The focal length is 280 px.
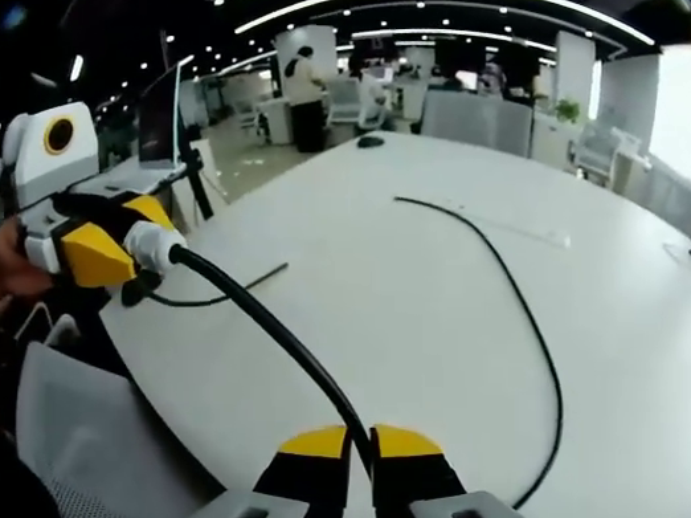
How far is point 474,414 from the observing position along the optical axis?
0.224 metres

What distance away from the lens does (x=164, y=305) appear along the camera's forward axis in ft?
1.283

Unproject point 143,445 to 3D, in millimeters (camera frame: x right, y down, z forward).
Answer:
(-231, 199, 198)

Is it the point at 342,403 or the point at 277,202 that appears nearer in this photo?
the point at 342,403

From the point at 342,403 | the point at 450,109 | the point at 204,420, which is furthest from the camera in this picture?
the point at 450,109

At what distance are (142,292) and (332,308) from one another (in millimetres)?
360

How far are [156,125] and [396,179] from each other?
0.623m

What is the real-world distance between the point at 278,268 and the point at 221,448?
0.279 metres

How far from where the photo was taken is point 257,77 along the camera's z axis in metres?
4.608

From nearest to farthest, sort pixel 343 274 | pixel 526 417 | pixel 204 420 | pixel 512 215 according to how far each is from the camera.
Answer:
1. pixel 526 417
2. pixel 204 420
3. pixel 343 274
4. pixel 512 215

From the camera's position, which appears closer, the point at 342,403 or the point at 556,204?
the point at 342,403

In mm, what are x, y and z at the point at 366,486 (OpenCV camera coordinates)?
(17, 194, 182)

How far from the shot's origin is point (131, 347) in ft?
1.059

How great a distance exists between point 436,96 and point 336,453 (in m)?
1.266

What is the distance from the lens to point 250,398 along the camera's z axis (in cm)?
26.2

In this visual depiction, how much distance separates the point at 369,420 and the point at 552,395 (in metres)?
0.208

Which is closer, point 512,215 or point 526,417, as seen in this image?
point 526,417

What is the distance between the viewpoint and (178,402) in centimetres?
25.6

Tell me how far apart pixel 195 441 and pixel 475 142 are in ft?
3.951

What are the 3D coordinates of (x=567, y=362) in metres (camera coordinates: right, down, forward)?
(0.273, 0.117, 0.246)

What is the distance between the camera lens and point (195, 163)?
636 millimetres

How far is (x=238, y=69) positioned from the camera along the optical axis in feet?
14.502

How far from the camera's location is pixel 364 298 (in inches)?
14.43
